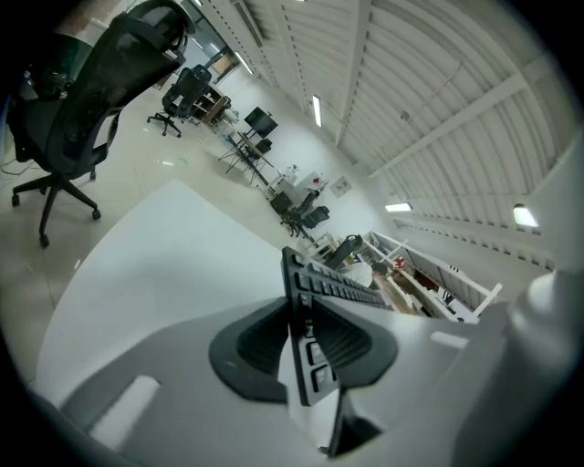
How far off is pixel 395,236 from pixel 255,105? In m, please. No need to be exact. Answer: 6.6
At what distance from the camera does pixel 382,148 appear? In m, please. No need to be exact. Answer: 2.4
Pixel 267,241 is it farther from camera than pixel 383,240? (Y/N) Answer: N
I want to know how far pixel 267,241 is from pixel 382,199. In m, please. No need to be exact. Answer: 3.8
Tell me the distance from the viewpoint to pixel 382,199. In m, please. No need to be exact. Answer: 3.9
